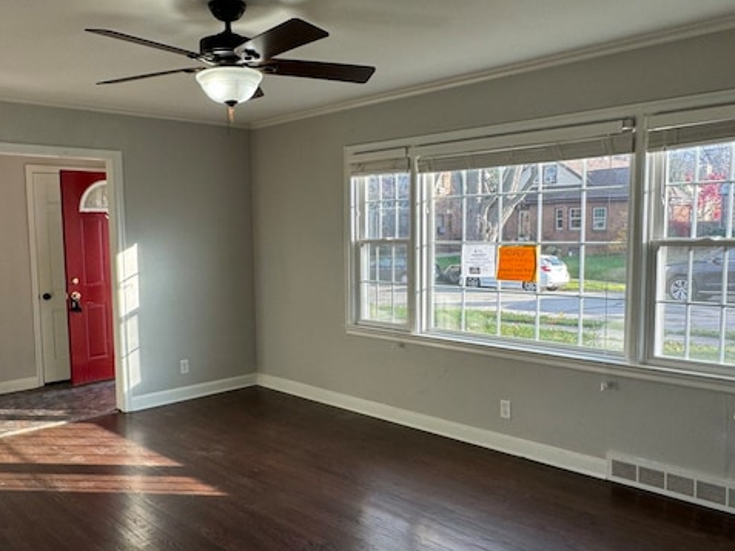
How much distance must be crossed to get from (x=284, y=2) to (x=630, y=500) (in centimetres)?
311

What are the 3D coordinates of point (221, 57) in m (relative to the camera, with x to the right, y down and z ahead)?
(-0.60, -0.89, 2.64)

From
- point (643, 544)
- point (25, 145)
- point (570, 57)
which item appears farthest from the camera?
point (25, 145)

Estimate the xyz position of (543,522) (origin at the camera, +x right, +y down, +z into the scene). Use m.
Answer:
(0.90, 1.26, 3.30)

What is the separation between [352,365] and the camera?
5337mm

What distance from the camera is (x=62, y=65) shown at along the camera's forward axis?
12.4ft

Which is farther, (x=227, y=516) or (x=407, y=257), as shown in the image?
(x=407, y=257)

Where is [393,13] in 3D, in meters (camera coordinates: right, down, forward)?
(0.12, -1.23, 3.06)

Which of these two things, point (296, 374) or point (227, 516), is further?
point (296, 374)

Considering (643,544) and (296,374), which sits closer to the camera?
(643,544)

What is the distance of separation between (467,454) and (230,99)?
9.06 feet

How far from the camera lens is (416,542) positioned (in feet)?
10.1

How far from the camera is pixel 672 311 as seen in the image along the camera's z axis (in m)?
3.60

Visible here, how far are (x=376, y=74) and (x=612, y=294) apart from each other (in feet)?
6.63

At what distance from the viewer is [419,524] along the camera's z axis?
328 centimetres

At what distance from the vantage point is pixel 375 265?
5187 mm

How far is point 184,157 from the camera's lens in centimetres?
559

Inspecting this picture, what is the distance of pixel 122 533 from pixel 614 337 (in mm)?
2914

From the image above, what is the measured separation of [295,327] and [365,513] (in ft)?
8.62

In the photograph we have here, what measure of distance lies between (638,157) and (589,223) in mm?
470

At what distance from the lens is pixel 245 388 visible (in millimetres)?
6051

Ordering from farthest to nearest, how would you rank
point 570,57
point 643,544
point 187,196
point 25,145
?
point 187,196
point 25,145
point 570,57
point 643,544

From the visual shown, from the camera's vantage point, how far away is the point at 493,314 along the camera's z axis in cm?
443
